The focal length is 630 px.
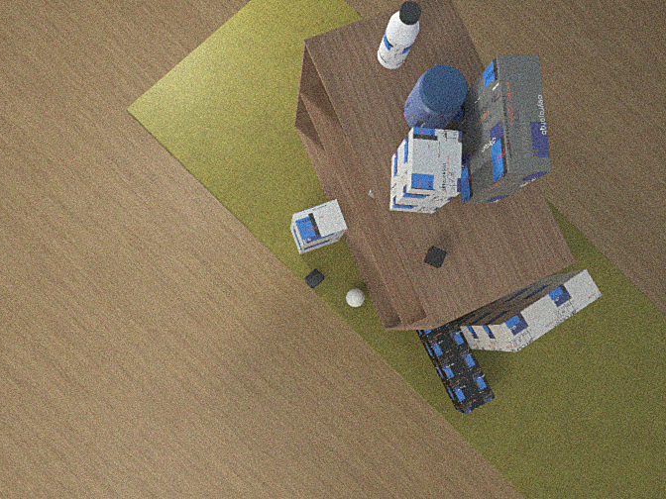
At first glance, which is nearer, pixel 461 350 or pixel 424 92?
pixel 424 92

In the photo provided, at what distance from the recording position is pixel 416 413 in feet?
7.28

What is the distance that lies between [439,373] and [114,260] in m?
1.30

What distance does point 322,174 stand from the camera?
4.617 ft

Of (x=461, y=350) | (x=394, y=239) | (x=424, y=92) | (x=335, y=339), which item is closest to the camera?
(x=424, y=92)

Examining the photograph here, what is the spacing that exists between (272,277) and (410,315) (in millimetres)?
1113

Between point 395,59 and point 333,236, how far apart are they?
0.41m

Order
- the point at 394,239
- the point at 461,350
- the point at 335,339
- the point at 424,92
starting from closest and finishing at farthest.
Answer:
the point at 424,92, the point at 394,239, the point at 461,350, the point at 335,339

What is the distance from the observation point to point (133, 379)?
2141 mm

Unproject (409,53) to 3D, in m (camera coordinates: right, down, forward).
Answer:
(0.126, -0.320, 1.027)

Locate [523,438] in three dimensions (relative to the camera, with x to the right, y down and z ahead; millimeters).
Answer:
(423, 419, 1380)

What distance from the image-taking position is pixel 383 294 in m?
1.39

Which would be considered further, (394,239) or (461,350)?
(461,350)

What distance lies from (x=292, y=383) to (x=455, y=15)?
1470 millimetres

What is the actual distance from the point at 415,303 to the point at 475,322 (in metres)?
0.17

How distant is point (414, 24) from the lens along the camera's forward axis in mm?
897

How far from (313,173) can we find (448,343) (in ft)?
1.55

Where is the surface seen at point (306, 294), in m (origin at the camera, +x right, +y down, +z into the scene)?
(-0.092, 0.159, 2.235)

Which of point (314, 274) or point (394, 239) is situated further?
point (314, 274)

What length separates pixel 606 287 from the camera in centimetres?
144.5

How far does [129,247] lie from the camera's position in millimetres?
2197

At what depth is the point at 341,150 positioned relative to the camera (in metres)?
1.21

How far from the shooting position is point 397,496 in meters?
2.17
